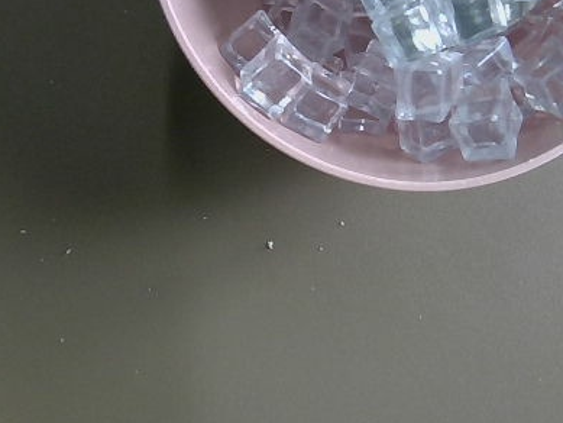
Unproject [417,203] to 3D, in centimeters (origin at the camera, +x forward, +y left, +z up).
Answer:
(33.8, -6.9, 0.4)

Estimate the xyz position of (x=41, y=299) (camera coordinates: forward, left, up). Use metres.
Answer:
(0.336, 0.117, -0.043)

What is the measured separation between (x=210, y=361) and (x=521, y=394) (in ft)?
0.525

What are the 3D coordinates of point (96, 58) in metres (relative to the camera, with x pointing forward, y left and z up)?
(0.328, 0.091, 0.075)

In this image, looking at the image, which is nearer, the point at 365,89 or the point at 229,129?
the point at 365,89

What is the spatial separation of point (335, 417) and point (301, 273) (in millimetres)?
75

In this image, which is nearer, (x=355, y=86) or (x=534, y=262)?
(x=355, y=86)

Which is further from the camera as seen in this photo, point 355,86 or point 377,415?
point 377,415

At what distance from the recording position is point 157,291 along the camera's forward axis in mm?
338

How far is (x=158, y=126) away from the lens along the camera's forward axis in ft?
1.088

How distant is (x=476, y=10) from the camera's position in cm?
25.0

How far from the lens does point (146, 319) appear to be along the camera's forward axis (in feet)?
1.110

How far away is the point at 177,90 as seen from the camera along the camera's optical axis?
331mm

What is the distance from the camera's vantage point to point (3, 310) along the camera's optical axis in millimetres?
336

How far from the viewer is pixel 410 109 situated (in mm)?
264

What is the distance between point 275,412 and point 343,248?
0.291 ft

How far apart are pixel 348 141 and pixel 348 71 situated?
0.096 feet

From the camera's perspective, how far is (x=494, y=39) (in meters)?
0.260

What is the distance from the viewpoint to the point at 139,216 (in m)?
0.335

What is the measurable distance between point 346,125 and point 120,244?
0.426 feet

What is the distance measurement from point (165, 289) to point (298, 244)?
69mm
